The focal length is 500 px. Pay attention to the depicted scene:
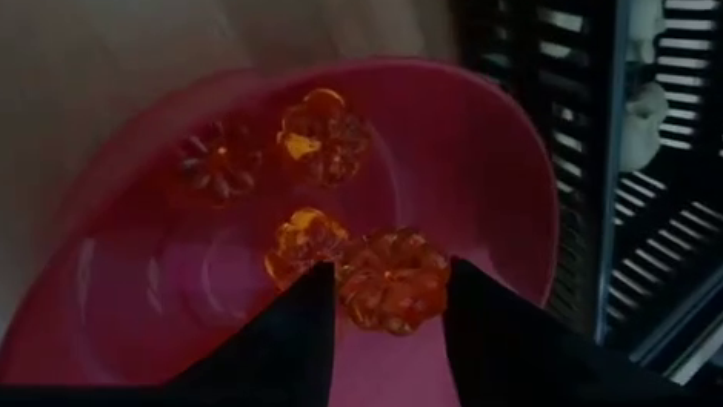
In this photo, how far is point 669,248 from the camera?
0.614ft

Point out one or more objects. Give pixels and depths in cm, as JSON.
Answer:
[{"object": "bowl", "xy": [105, 307], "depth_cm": 10.7}, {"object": "orange trinket", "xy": [393, 280], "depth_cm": 9.7}]

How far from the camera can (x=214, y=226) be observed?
112mm

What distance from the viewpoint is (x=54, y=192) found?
95 millimetres

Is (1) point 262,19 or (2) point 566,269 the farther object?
(2) point 566,269

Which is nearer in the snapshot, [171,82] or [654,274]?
[171,82]

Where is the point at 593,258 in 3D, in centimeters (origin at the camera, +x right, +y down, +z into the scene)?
(5.7, 1.4, 12.8)

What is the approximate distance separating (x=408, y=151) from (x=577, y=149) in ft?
0.123

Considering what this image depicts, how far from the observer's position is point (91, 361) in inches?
4.29

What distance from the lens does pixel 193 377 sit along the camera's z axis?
61mm

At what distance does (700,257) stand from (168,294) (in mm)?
178

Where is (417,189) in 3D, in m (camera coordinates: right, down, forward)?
(0.014, -0.004, 0.130)

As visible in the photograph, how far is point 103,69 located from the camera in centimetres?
9.2

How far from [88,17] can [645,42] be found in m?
0.159

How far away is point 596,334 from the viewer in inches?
5.70

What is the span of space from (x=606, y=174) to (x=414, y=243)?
1.77 inches

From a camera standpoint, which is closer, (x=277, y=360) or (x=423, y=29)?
(x=277, y=360)

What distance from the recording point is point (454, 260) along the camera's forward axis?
0.354ft
